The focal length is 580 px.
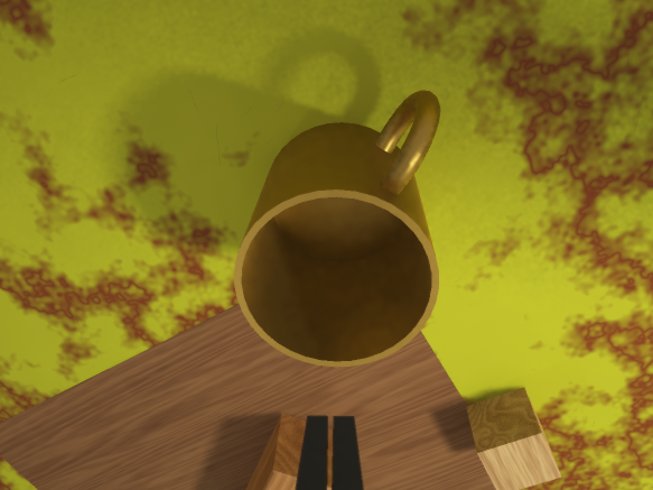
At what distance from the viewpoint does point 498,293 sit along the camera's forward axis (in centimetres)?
34.4

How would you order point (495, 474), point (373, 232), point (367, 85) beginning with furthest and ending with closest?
point (495, 474)
point (373, 232)
point (367, 85)

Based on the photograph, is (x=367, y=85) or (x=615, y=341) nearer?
(x=367, y=85)

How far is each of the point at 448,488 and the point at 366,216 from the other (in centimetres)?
22.4

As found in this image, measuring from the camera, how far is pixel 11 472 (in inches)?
16.99

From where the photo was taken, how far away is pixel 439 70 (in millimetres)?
288

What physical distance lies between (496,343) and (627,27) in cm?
18.9

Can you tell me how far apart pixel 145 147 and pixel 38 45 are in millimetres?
69

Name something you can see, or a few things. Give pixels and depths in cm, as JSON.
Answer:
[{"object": "cube", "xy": [512, 442], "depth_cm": 34.3}, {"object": "mug", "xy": [343, 249], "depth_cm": 33.0}, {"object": "block", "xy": [280, 469], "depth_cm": 35.2}]

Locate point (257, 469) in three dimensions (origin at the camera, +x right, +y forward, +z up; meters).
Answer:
(-0.049, 0.410, -0.157)

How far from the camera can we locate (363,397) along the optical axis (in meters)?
0.384

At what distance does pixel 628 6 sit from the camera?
271 millimetres

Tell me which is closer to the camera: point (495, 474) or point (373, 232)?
point (373, 232)

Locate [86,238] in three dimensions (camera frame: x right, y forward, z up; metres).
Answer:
(-0.139, 0.340, 0.004)

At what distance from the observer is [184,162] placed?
31.6 centimetres

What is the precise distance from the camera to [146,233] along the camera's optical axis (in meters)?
0.336

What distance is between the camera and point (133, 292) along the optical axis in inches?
13.98

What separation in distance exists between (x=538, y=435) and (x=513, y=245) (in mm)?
113
